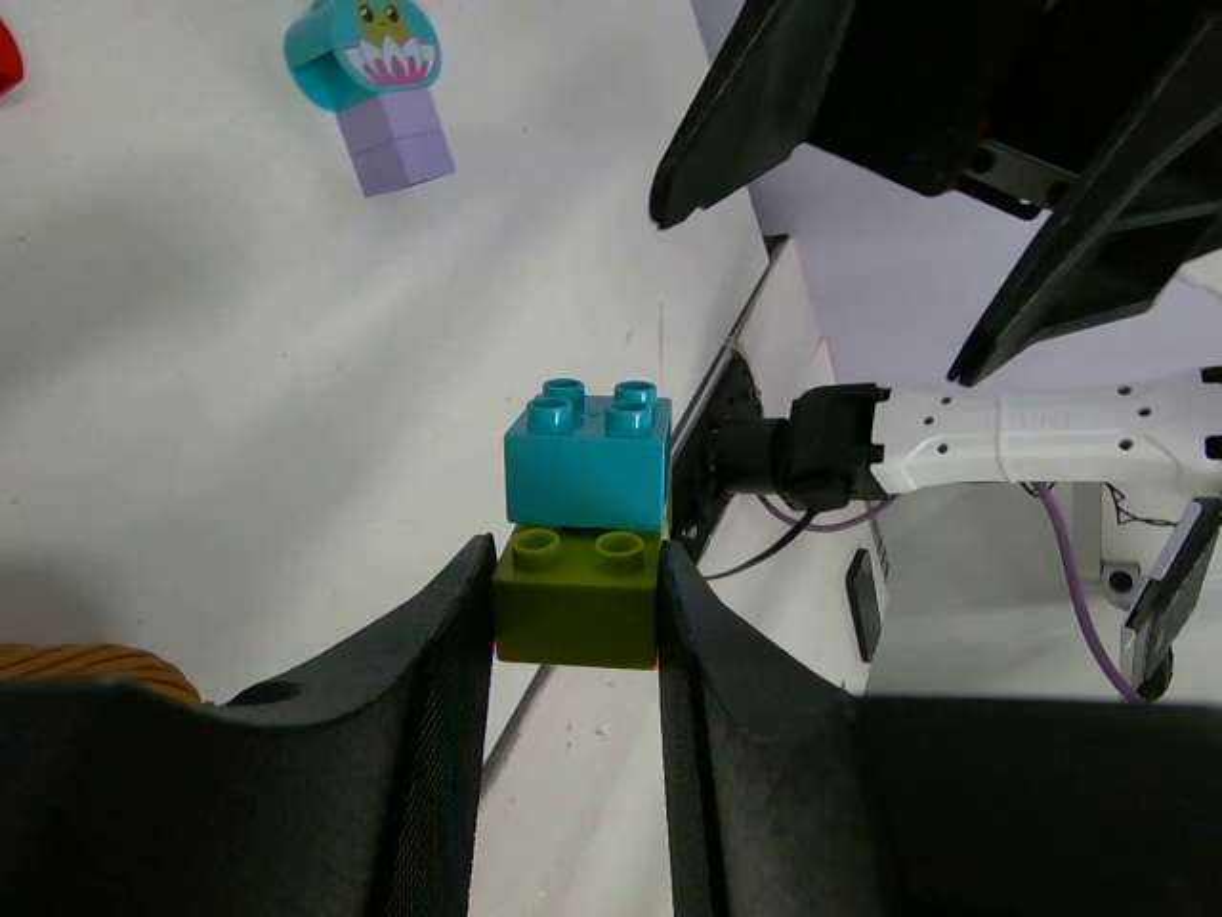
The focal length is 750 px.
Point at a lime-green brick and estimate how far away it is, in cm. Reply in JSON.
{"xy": [575, 591], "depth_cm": 13.4}
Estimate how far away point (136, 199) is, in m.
0.265
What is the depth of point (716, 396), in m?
0.623
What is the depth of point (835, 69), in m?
0.186
